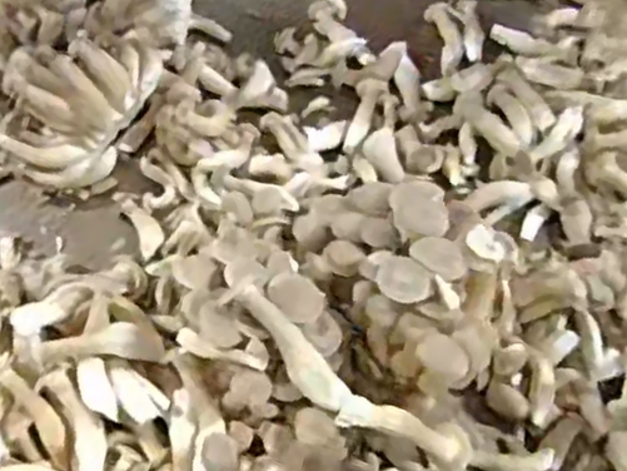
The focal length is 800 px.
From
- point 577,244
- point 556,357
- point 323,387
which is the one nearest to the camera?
point 323,387

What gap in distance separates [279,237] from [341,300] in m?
0.077

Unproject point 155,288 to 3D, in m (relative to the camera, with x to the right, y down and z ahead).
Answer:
(-0.131, 0.044, 0.657)

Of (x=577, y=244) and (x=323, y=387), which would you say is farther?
(x=577, y=244)

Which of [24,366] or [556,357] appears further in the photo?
[556,357]

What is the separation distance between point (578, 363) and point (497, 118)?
0.235m

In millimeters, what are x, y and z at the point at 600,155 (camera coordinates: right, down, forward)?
(250, -72, 742)

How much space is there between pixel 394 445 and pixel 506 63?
0.392 m

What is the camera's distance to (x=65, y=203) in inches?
27.33

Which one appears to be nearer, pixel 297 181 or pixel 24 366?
pixel 24 366

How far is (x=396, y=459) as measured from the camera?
610 mm

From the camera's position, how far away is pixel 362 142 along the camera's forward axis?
0.742 m

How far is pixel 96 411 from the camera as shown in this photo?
565 mm

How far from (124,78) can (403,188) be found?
25.0 cm

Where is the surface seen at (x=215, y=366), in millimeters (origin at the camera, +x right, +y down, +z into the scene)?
(-71, 93, 583)

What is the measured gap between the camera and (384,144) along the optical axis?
73.8 cm

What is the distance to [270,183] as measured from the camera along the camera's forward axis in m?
0.706

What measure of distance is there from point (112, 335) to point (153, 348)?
3.2 centimetres

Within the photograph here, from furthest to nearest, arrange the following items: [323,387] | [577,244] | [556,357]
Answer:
[577,244], [556,357], [323,387]

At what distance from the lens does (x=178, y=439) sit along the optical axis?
0.552m

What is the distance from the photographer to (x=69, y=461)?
555mm

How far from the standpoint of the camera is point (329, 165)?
0.737 metres

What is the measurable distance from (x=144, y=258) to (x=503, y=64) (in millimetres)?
398
